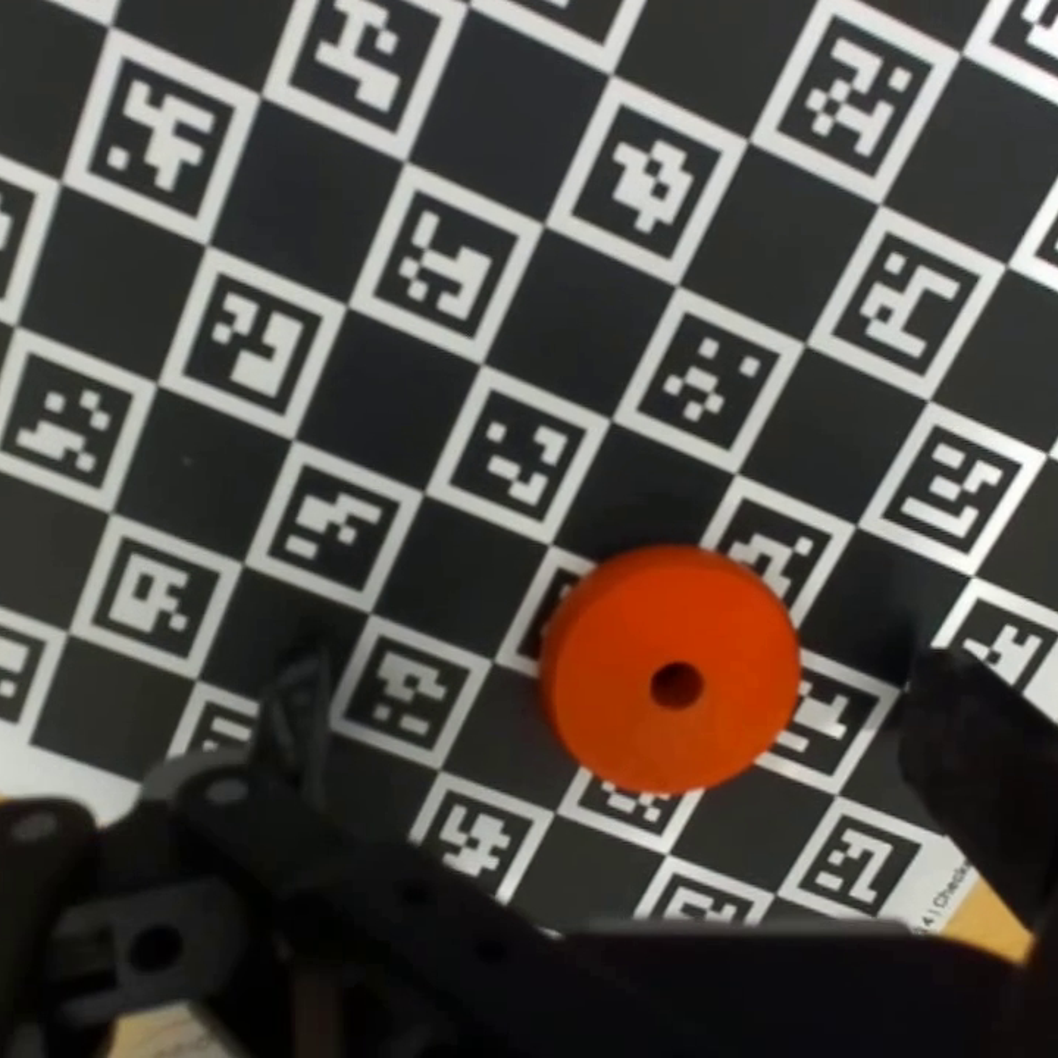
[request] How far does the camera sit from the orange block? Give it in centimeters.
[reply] 15.0 centimeters.
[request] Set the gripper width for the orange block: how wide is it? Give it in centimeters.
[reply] 3.6 centimeters.
